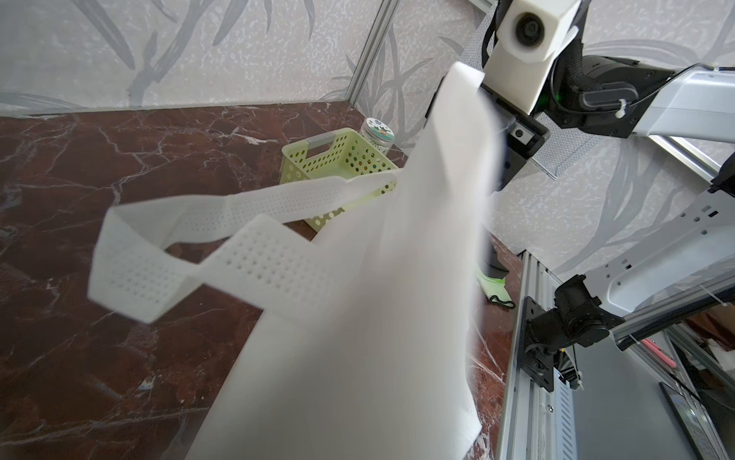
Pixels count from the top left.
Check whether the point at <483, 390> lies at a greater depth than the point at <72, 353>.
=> yep
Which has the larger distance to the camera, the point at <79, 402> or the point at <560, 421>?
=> the point at <560, 421>
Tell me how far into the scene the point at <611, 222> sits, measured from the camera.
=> 64.7 centimeters
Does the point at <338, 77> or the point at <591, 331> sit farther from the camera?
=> the point at <338, 77>
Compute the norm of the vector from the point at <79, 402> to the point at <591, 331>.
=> 64.3 centimeters
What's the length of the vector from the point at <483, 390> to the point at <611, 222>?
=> 56.3 centimeters
